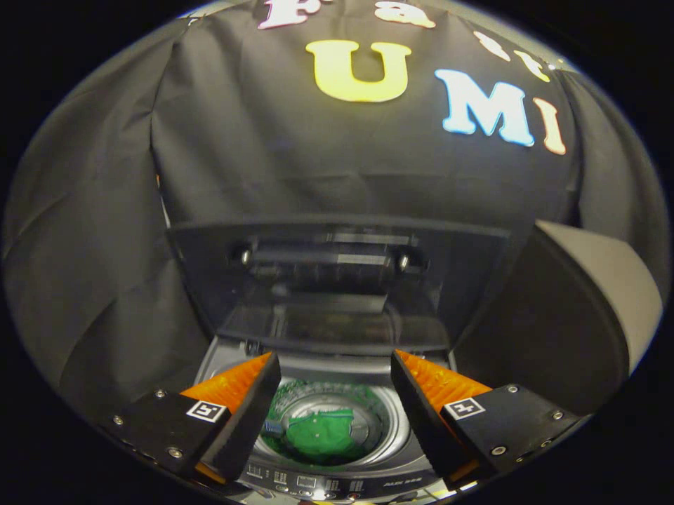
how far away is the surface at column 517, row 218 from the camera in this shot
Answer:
65.3 centimeters
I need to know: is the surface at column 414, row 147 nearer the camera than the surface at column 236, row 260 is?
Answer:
nope
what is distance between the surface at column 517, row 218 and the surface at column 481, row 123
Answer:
41.2 centimeters
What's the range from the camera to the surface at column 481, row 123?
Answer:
51.0 centimeters
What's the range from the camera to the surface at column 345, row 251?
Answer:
19.4 centimeters
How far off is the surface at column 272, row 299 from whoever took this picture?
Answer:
23.8 centimeters
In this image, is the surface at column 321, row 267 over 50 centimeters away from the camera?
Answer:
nope
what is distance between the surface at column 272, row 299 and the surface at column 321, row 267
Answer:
7.7 centimeters
